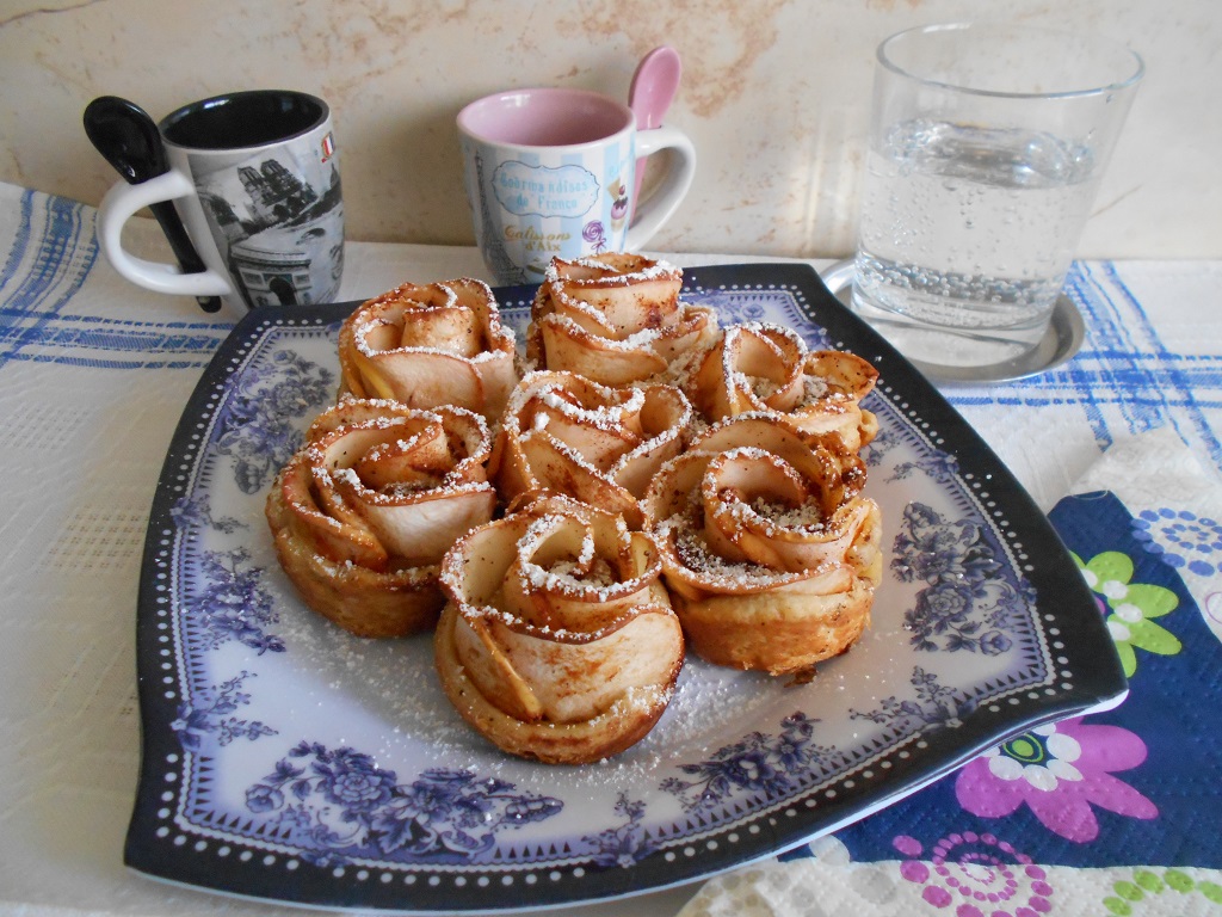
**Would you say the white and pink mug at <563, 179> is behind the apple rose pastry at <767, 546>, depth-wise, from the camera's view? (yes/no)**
yes

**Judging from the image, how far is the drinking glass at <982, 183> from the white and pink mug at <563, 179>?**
14.0 cm

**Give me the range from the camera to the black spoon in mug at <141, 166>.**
40.0 cm

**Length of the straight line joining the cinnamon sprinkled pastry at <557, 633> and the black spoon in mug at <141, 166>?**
22.8 cm

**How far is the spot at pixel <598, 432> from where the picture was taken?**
33.5 cm

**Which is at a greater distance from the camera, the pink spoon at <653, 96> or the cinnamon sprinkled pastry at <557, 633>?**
the pink spoon

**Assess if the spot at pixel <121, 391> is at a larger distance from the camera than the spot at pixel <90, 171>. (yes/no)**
no

